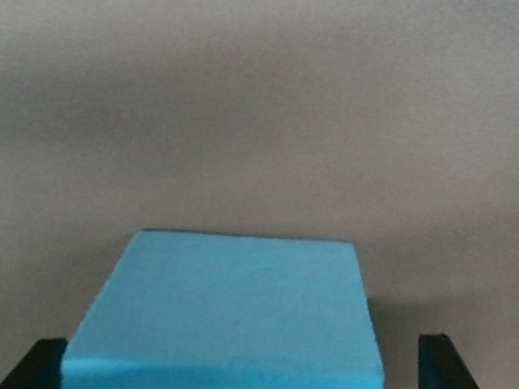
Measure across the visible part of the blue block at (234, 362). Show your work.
Physical size ≈ 6.0 cm
Edge pixels: (63, 362), (380, 362)
Apparent size = 380 - 63 = 317 px
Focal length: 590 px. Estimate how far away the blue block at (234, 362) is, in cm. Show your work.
Depth = focal length * physical size / apparent size = 590 * 6.0 / 317 = 11.2 cm
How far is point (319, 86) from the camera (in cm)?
15.5
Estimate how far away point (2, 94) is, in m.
0.155
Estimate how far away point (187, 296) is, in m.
0.133
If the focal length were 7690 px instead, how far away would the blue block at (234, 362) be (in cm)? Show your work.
Depth = focal length * physical size / apparent size = 7690 * 6.0 / 317 = 145.6 cm
